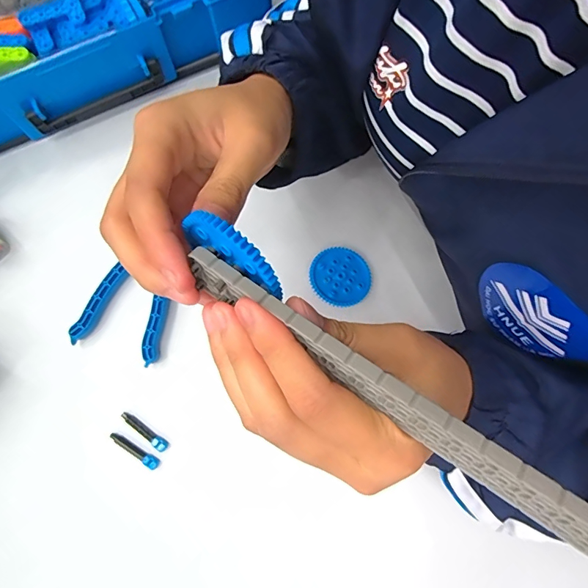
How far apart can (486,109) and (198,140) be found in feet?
0.45

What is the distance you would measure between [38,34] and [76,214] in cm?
14.4

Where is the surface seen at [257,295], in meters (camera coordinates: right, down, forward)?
(-0.014, 0.000, 0.158)

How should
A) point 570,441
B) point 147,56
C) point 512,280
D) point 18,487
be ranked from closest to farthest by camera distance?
point 512,280
point 570,441
point 18,487
point 147,56

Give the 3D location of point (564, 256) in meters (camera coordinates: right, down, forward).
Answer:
(0.121, -0.017, 0.188)

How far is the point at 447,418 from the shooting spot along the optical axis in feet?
0.45

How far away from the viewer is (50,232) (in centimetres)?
37.6

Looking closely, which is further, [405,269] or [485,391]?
[405,269]

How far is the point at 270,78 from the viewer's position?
0.24m

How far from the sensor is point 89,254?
0.38 m

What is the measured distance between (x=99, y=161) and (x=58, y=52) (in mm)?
90

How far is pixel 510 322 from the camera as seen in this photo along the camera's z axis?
24.2 centimetres

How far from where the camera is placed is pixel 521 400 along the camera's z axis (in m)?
0.22

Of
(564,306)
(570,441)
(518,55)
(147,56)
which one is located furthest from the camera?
(147,56)

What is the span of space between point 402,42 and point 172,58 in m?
0.25

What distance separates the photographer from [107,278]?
34.2 centimetres

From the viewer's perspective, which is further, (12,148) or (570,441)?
(12,148)

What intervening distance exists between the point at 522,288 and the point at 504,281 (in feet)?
0.04

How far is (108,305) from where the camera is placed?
0.35 meters

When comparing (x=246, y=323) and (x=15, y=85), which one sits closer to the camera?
(x=246, y=323)

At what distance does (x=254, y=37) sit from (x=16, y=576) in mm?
414

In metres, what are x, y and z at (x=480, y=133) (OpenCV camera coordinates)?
(0.085, -0.074, 0.193)

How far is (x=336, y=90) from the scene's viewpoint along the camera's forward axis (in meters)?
0.27
